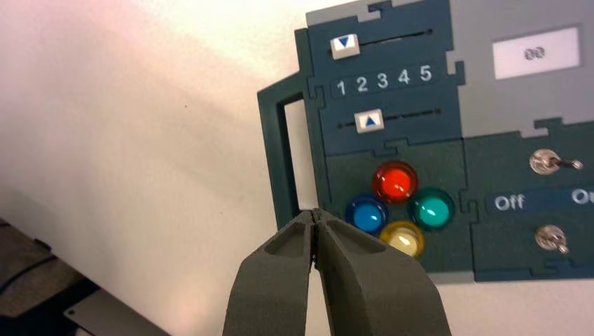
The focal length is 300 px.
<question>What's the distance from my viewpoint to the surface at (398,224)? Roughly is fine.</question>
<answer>Roughly 9 inches from the viewpoint.</answer>
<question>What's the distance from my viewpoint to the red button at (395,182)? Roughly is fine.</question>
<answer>Roughly 8 inches from the viewpoint.</answer>
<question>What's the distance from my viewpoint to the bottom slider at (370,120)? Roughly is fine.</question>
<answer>Roughly 8 inches from the viewpoint.</answer>
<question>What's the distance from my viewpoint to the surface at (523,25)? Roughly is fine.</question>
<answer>Roughly 8 inches from the viewpoint.</answer>
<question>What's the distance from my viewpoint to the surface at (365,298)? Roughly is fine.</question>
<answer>Roughly 3 inches from the viewpoint.</answer>
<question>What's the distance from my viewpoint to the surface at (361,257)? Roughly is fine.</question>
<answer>Roughly 3 inches from the viewpoint.</answer>
